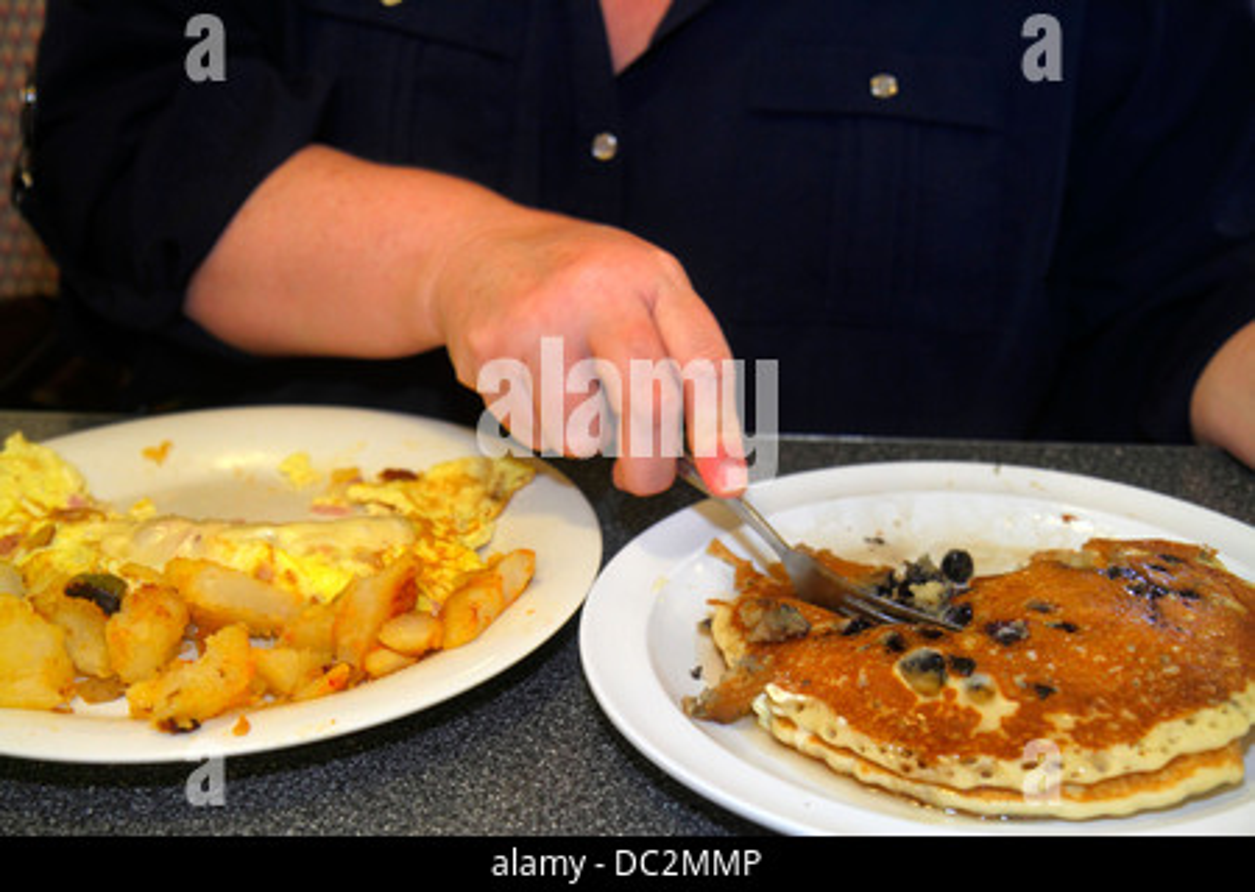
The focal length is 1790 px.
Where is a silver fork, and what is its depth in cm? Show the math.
Location: (815, 572)
Opposite edges: (679, 472), (957, 631)
Apparent size = √((957 − 679)² + (631 − 472)²) = 320 px
Physical size ≈ 11.3 cm
Depth = focal length × physical size ÷ apparent size = 1790 × 11.3 ÷ 320 = 63.2 cm
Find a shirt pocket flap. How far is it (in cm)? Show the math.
Location: (877, 85)
Opposite edges: (757, 76), (999, 93)
Apparent size = √((999 − 757)² + (93 − 76)²) = 243 px
Physical size ≈ 11.6 cm
Depth = focal length × physical size ÷ apparent size = 1790 × 11.6 ÷ 243 = 85.4 cm
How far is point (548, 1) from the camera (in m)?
0.831
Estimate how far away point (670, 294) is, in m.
0.649
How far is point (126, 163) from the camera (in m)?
0.811
